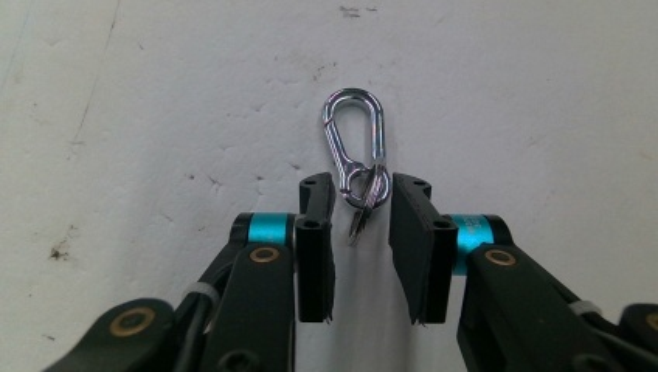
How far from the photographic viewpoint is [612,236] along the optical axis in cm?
12.5

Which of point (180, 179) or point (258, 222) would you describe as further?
point (180, 179)

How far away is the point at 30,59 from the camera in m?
0.140

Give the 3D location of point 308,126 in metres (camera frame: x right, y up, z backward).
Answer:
(-0.008, 0.024, -0.134)

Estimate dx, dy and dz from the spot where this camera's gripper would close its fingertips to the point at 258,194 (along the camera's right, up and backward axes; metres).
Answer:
(-0.036, 0.004, -0.013)

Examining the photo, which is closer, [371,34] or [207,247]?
[207,247]

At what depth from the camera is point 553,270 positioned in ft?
0.400

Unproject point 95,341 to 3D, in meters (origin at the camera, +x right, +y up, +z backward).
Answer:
(-0.036, -0.024, -0.051)

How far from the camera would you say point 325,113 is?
0.435 ft

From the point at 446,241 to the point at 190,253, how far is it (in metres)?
0.091

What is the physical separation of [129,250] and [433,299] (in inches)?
4.18

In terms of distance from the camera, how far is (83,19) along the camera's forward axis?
144mm

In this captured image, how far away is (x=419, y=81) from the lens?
0.139 meters

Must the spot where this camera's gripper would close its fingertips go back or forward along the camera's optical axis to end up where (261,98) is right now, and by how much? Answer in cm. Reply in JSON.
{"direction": "forward", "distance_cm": 2.3}

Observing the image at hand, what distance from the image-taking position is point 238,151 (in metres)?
0.131

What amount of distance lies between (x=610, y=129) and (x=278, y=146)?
134mm

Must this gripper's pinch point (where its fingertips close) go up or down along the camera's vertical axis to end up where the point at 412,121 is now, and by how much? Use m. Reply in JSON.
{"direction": "up", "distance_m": 0.033}

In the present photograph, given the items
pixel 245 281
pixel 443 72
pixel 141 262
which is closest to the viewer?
pixel 245 281

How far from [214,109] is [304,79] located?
0.126ft

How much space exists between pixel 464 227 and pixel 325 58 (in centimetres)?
9.5

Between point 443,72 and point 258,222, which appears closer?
point 258,222

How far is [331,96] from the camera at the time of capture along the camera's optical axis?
0.442ft

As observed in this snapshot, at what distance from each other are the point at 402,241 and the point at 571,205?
83 mm

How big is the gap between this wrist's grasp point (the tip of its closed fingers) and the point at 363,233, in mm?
15

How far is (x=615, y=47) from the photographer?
0.145 metres

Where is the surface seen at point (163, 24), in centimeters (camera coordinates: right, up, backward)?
(-7.1, 7.0, -14.4)

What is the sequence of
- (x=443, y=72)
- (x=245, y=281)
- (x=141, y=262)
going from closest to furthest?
(x=245, y=281) → (x=141, y=262) → (x=443, y=72)
